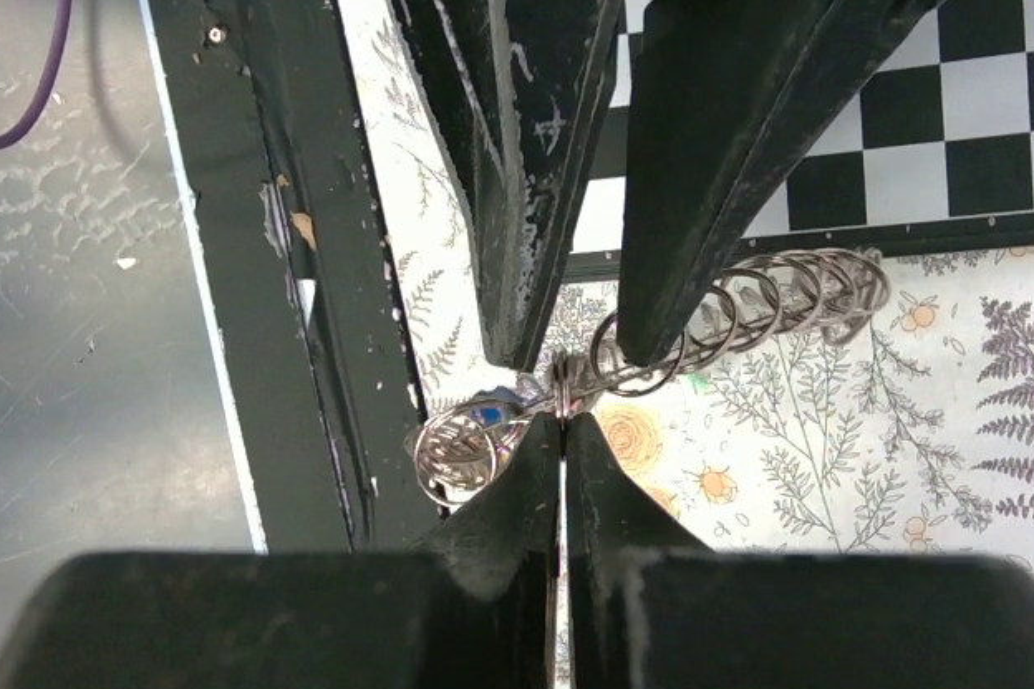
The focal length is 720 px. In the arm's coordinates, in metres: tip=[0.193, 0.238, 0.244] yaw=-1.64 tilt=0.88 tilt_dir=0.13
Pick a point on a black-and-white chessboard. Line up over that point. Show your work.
Black-and-white chessboard: at (978, 154)
Going straight down, the gripper lands at: (673, 364)
Gap right in the image: about 0.141 m
Gap up in the image: about 0.098 m
Image right, in the arm's axes = (cos(yaw), sin(yaw)) = (cos(-1.64), sin(-1.64)) = (-0.069, -0.998)
Image up, in the arm's axes = (-sin(yaw), cos(yaw)) = (0.998, -0.069)
Move = gap right * image right + gap up * image up = 0.141 * (-0.069, -0.998) + 0.098 * (0.998, -0.069) = (0.088, -0.147) m
New position = tip + move = (0.193, 0.238) + (0.088, -0.147) = (0.281, 0.091) m
Distance to move = sqrt(0.088^2 + (-0.147)^2) = 0.171 m
Lined up before moving (within 0.02 m)? 0.171 >= 0.02, so no
